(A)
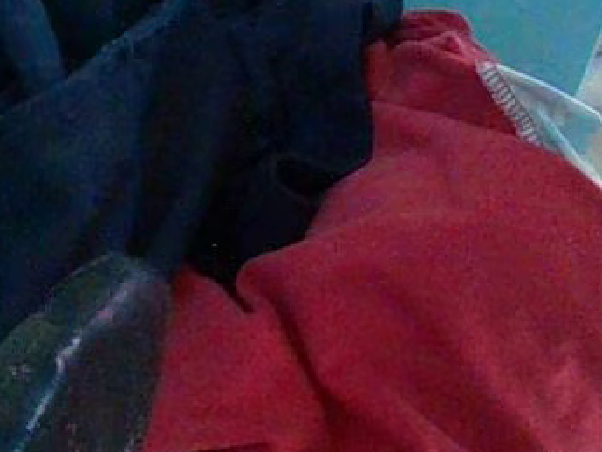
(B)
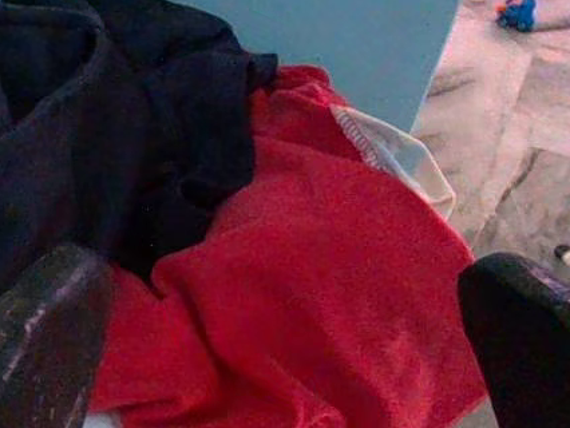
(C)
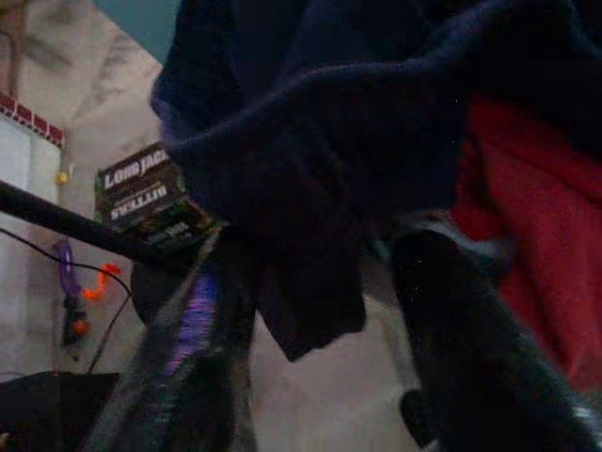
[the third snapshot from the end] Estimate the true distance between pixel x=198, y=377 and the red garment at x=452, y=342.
6 centimeters
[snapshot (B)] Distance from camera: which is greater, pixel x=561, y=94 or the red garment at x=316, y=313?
pixel x=561, y=94
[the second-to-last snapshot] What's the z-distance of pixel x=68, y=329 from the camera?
8 centimeters
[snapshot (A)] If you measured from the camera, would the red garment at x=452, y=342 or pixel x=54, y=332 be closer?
pixel x=54, y=332
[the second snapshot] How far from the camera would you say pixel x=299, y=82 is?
26 centimeters
